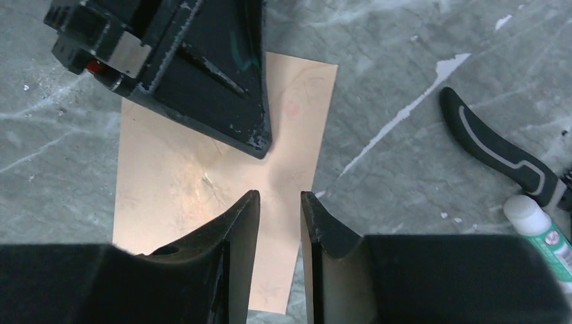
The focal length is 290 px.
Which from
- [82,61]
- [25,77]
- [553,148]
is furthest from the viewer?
[553,148]

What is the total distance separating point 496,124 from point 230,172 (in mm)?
164

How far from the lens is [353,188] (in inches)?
7.10

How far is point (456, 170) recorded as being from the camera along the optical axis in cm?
18.2

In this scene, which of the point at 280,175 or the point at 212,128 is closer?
the point at 212,128

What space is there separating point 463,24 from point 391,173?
0.092 meters

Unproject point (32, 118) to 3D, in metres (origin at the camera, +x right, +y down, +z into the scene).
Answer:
(-0.142, -0.023, 0.158)

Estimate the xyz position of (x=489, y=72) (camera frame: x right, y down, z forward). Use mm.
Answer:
(116, -51, 169)

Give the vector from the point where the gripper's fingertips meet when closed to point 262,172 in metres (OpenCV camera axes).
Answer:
(-0.011, -0.012, 0.024)

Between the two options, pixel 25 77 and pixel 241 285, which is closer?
pixel 241 285

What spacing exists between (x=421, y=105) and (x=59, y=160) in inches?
8.29

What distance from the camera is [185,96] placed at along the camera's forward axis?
11.0 centimetres

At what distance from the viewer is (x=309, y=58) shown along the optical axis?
161 millimetres

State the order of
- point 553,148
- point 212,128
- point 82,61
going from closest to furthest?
1. point 82,61
2. point 212,128
3. point 553,148

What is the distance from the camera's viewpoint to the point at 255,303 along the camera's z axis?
0.193m

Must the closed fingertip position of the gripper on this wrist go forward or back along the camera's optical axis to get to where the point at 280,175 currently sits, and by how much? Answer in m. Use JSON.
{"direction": "forward", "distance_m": 0.025}

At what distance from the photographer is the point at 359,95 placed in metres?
0.168

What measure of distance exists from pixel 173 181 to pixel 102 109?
5.5 centimetres

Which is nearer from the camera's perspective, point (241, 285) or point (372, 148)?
point (241, 285)

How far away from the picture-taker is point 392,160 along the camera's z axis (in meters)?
0.178

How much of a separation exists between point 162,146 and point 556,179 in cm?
23.6

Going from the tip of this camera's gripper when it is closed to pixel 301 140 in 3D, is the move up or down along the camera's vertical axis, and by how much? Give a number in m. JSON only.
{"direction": "up", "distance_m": 0.030}

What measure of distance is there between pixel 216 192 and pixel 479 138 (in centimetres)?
15.5

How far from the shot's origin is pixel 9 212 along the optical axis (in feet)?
0.557

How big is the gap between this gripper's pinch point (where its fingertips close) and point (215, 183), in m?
0.046

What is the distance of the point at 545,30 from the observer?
6.53 inches

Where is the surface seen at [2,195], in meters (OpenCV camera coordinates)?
(-0.167, 0.020, 0.167)
